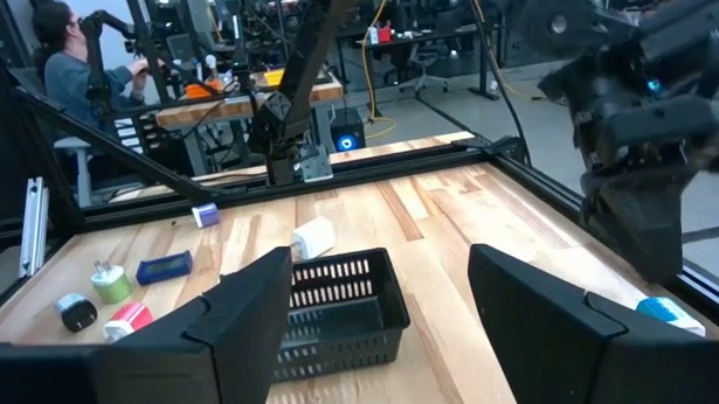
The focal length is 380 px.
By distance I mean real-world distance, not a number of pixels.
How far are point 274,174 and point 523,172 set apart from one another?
408mm

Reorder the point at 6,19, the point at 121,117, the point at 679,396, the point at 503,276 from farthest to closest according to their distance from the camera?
the point at 6,19
the point at 121,117
the point at 503,276
the point at 679,396

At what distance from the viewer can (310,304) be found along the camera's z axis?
1.293ft

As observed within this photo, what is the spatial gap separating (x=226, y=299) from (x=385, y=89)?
441.2cm

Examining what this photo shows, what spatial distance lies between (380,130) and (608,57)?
316.7 cm

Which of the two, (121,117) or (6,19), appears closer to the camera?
(121,117)

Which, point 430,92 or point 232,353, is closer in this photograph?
point 232,353

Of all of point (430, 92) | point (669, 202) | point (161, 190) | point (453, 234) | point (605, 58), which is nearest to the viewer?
point (669, 202)

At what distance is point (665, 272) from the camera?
10.71 inches

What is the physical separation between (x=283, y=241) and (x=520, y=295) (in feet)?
1.565

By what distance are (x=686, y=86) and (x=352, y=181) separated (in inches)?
18.27

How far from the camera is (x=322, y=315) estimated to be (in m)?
0.386

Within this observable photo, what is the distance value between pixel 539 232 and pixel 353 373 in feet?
0.972

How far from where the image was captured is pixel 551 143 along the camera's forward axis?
2871mm

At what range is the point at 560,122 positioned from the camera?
10.705ft

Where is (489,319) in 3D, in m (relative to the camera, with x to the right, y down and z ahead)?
(0.032, 0.029, 0.094)

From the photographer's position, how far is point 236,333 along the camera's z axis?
2.65 inches

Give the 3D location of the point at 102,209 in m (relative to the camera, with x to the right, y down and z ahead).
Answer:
(-0.461, 0.014, 0.667)

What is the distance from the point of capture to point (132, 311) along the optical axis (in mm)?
384

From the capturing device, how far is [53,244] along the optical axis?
23.51 inches

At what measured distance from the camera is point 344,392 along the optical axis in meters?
0.307

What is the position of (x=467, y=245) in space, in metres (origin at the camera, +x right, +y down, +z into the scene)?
(0.132, 0.054, 0.469)
